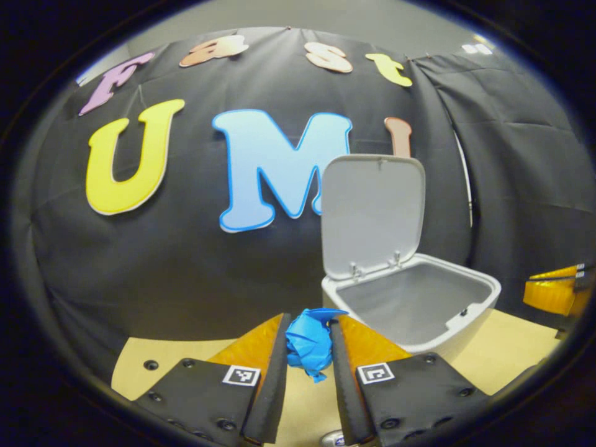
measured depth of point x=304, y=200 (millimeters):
472
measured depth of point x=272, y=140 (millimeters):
430
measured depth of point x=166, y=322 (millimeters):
408
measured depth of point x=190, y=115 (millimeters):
379
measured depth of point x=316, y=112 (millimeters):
453
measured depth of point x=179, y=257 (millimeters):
409
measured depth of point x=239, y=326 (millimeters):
459
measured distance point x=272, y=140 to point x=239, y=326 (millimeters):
551
